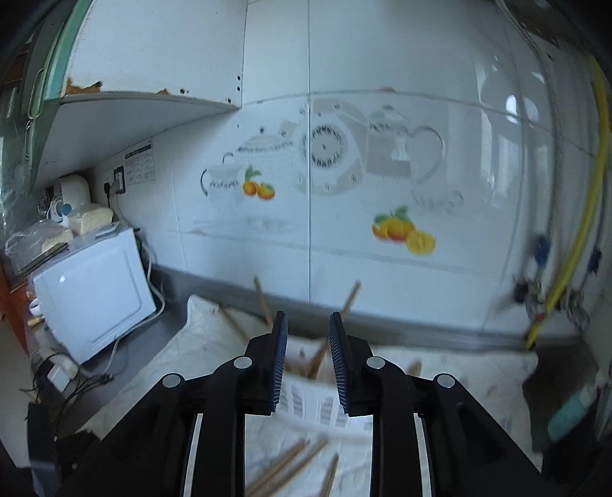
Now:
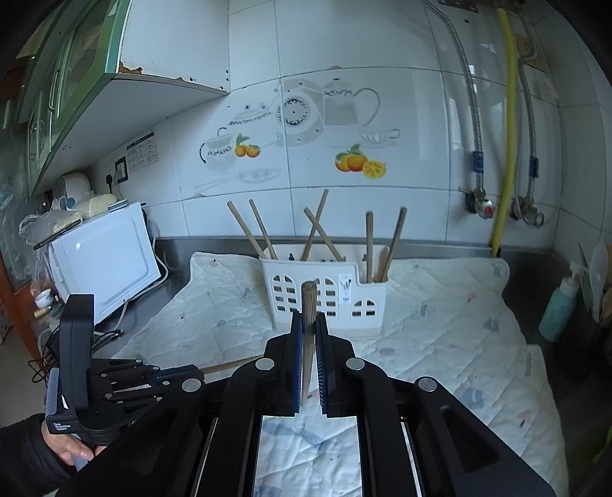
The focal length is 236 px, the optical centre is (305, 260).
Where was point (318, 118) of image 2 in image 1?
[357, 162]
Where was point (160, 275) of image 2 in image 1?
[155, 309]
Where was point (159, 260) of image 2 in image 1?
[155, 291]
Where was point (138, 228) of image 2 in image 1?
[130, 260]
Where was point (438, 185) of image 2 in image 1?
[490, 270]
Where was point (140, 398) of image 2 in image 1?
moved
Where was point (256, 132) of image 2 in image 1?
[272, 167]
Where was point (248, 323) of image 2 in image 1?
hidden
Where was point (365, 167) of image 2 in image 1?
[409, 238]
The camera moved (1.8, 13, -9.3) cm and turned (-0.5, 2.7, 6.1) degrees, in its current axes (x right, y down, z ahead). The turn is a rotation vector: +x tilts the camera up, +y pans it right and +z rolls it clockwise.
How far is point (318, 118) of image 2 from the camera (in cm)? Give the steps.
In image 1: (357, 162)
Lens distortion: too large to triangulate
Estimated depth ≈ 40.5 cm
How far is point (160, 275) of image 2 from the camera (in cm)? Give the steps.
In image 1: (155, 309)
Lens distortion: too large to triangulate
Estimated depth ≈ 62.7 cm
